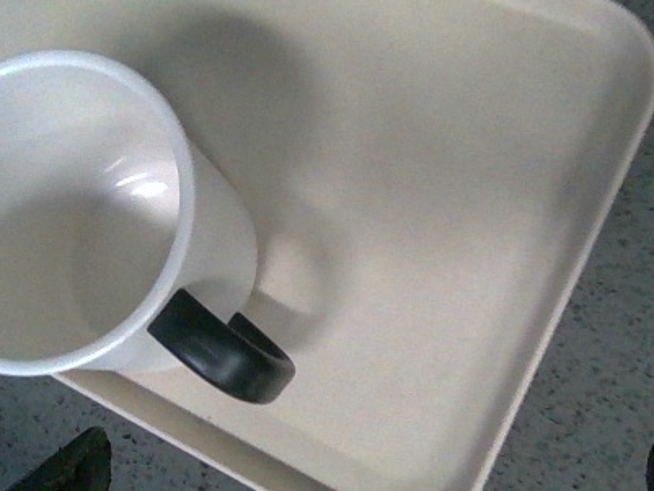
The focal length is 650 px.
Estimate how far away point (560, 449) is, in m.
0.22
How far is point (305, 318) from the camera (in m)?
0.24
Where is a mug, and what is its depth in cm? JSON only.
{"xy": [67, 235], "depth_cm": 24.5}
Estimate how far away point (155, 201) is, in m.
0.26
